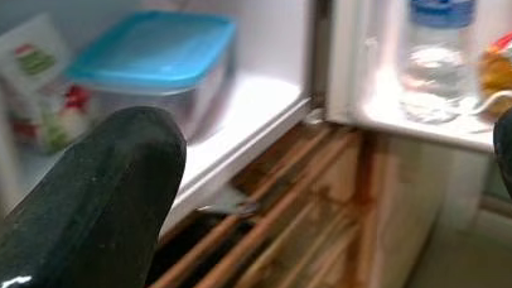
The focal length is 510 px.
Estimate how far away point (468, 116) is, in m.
0.53
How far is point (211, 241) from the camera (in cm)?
44.5
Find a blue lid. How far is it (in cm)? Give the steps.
Position in the image: (154, 51)
Edge pixels: (87, 49), (224, 53)
Apparent size = √((224 − 87)² + (53 − 49)²) = 137 px
Real size ≈ 13.5 cm
Distance = focal length × real size / apparent size = 510 × 13.5 / 137 = 50.3 cm
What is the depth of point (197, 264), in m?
0.44
